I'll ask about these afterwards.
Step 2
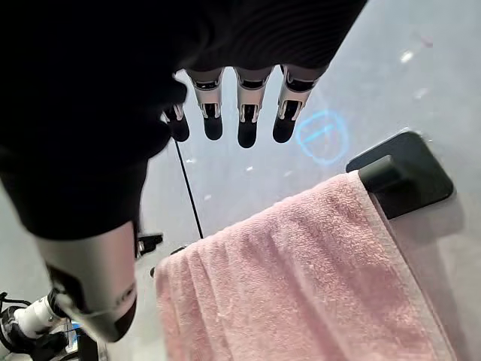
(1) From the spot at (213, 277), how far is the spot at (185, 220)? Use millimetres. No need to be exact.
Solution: roughly 195 millimetres
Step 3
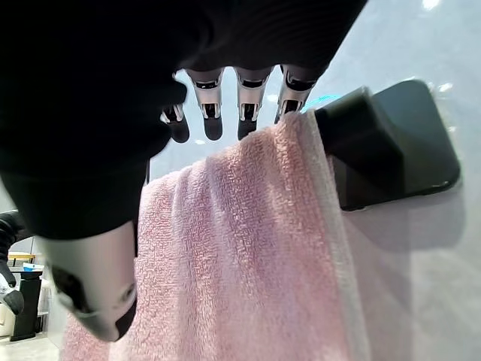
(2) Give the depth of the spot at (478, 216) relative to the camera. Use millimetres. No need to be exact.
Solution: roughly 104 millimetres
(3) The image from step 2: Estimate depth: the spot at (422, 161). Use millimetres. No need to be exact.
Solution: roughly 222 millimetres
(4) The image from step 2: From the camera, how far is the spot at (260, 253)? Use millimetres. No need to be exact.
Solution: roughly 294 millimetres
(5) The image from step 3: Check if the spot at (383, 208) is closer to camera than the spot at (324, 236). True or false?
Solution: false
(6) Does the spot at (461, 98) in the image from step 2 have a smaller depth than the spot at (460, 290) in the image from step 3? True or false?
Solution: false
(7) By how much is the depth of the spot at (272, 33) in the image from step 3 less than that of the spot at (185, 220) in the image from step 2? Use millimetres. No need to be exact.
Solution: 444 millimetres
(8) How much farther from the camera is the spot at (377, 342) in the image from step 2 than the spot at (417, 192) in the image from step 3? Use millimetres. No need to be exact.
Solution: 89 millimetres
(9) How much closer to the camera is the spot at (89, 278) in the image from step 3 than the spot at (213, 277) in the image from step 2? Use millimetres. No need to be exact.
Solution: 276 millimetres
